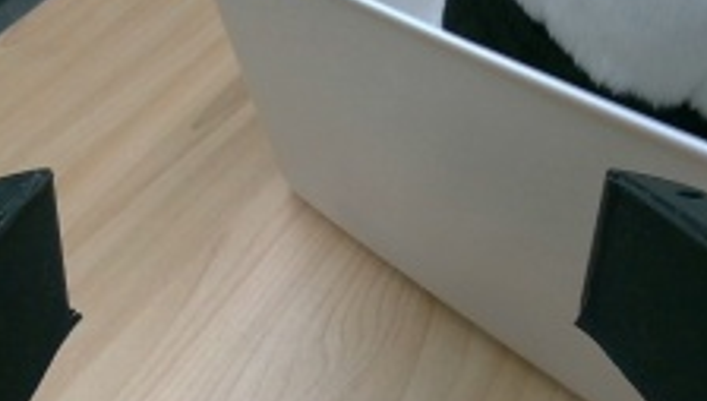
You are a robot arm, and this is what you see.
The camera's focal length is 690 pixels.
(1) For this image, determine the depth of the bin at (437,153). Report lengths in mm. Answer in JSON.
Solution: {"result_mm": 188}
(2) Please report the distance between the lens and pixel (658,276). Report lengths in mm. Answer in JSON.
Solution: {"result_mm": 87}
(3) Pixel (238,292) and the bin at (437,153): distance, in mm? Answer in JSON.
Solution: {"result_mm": 138}
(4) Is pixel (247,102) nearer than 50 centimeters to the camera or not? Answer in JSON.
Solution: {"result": true}
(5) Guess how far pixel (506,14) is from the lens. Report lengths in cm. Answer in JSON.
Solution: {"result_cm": 19.3}
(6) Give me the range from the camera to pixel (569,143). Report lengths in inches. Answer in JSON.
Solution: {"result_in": 5.7}
